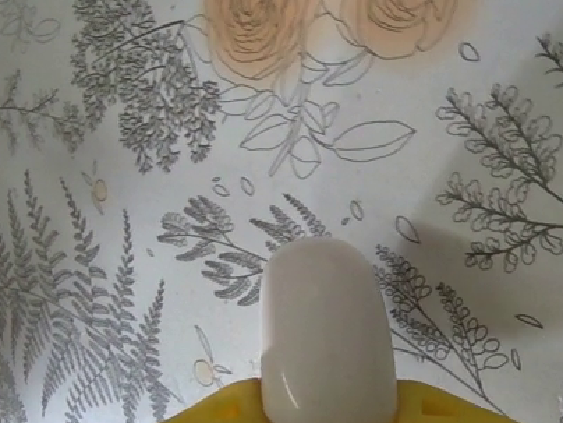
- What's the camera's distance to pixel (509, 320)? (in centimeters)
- Around 9.9 centimeters.
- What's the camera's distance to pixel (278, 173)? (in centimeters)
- Around 13.5 centimeters.
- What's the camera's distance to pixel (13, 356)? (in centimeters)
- Around 25.3 centimeters.
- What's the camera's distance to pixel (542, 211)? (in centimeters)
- Around 9.3 centimeters.
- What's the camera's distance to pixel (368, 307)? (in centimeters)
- Around 8.0 centimeters.
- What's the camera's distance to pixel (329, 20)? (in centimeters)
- Around 12.1 centimeters.
